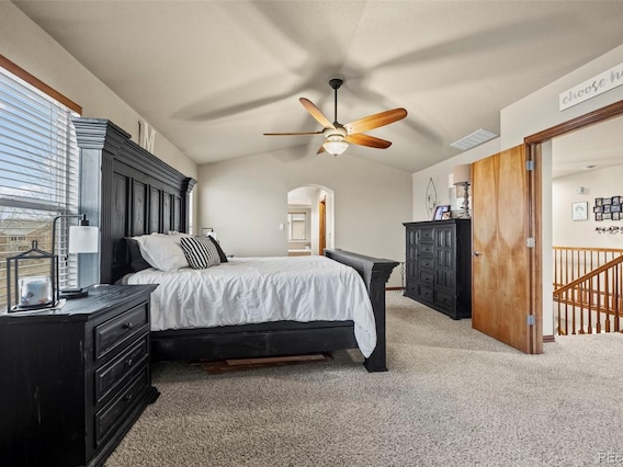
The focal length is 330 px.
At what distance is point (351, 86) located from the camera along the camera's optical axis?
3.44 metres

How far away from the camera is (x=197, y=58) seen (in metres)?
2.52

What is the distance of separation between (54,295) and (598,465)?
2719 mm

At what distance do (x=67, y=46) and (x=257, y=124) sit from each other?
238 centimetres

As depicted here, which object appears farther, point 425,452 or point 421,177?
point 421,177

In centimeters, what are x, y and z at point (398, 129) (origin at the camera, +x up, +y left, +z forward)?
(147, -124, 459)

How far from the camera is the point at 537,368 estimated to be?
2621mm

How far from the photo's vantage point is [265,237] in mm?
6031

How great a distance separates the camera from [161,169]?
3.54 m

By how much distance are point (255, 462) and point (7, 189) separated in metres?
1.87

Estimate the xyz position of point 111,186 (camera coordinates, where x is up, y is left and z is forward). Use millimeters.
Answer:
(340, 1456, 2409)

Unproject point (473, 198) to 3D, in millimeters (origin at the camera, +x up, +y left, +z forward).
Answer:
(401, -1883, 3748)

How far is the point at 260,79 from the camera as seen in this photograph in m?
3.07

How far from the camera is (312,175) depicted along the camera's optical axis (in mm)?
6259

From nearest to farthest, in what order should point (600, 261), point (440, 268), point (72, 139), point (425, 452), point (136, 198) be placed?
point (425, 452)
point (72, 139)
point (136, 198)
point (440, 268)
point (600, 261)

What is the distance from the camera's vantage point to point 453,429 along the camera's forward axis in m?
1.80

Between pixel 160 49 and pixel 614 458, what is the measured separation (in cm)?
357

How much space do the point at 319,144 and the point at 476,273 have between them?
3624mm

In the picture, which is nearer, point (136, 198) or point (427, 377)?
point (427, 377)

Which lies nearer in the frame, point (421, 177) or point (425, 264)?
point (425, 264)

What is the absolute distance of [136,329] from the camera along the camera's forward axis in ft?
6.48

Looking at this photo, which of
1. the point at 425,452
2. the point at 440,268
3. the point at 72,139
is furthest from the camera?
the point at 440,268

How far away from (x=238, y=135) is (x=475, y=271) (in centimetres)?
360
